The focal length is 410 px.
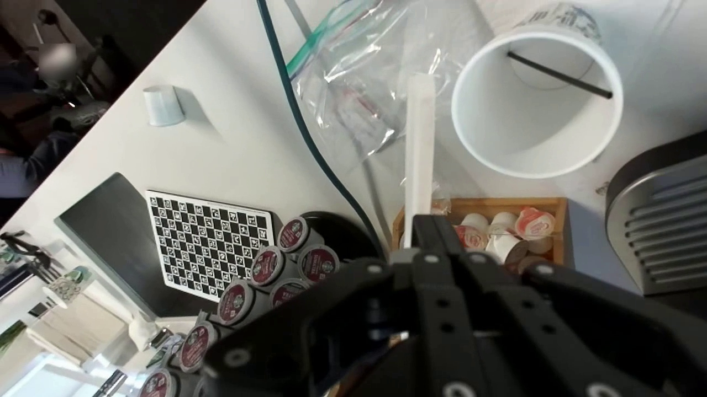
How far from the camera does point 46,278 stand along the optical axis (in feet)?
4.788

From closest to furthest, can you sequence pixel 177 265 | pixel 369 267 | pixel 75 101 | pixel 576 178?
1. pixel 369 267
2. pixel 576 178
3. pixel 177 265
4. pixel 75 101

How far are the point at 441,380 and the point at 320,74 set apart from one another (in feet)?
1.296

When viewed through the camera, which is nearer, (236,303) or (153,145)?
(236,303)

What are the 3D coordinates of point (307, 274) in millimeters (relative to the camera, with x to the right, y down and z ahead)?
(-58, 89, 484)

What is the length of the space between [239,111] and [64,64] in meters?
2.263

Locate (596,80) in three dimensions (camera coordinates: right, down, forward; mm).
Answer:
(169, -84, 286)

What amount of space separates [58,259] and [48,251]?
0.051 m

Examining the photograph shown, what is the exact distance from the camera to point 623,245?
1.122 feet

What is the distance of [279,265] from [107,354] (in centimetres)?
130.3

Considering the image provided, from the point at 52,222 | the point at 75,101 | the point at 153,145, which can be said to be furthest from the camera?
the point at 75,101

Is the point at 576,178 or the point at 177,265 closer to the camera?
the point at 576,178

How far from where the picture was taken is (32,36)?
7.539 feet

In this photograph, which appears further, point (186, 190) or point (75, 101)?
point (75, 101)

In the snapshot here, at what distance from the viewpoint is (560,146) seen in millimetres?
258

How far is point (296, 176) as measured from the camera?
0.548 metres

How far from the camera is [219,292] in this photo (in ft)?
2.436

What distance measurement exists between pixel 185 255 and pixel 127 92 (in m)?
0.305

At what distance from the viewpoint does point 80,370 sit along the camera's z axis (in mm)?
1354

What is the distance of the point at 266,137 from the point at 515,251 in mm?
332

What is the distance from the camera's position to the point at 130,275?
47.90 inches

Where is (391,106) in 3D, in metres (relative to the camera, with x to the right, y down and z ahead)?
(0.035, -0.096, 0.413)

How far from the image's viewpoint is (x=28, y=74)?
220.1cm
